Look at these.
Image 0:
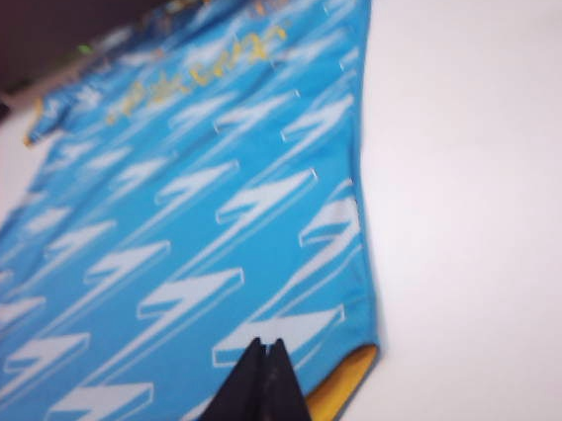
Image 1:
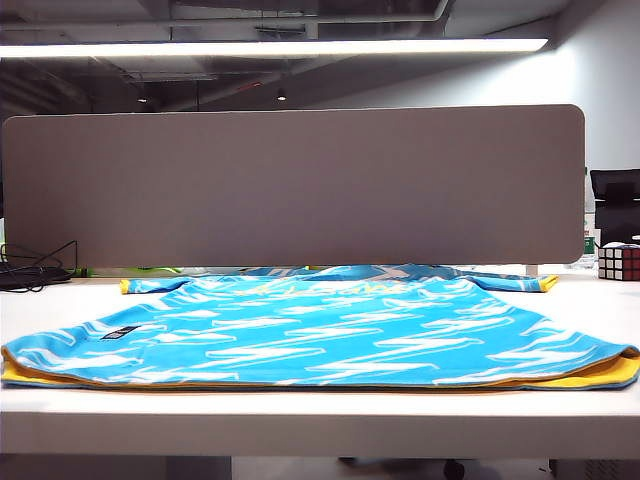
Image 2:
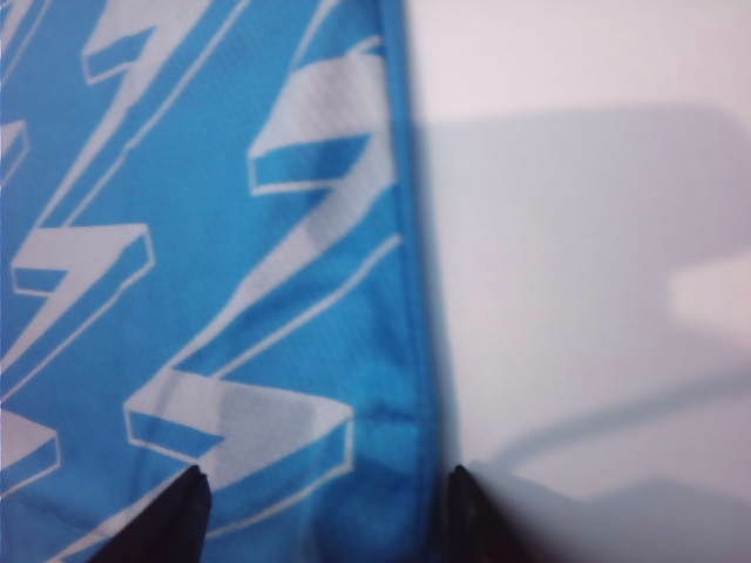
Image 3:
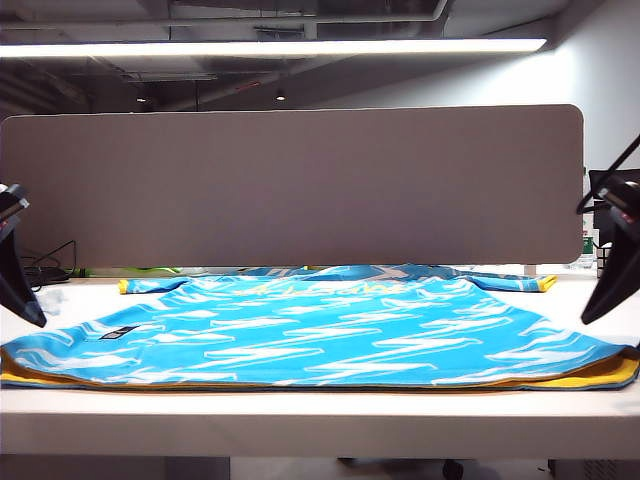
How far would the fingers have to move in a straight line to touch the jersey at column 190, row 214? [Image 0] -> 12.0 in
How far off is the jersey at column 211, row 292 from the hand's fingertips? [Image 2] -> 2.9 in
